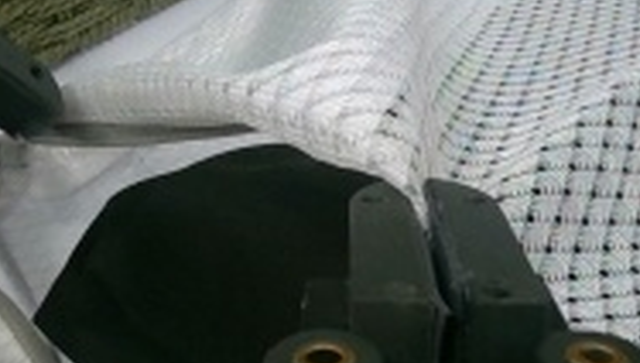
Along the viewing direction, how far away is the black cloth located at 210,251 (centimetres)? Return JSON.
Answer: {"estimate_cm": 20.1}
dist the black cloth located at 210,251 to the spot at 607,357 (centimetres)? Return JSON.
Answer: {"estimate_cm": 14.0}
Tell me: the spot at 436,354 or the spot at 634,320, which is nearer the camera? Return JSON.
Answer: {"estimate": "spot at 436,354"}
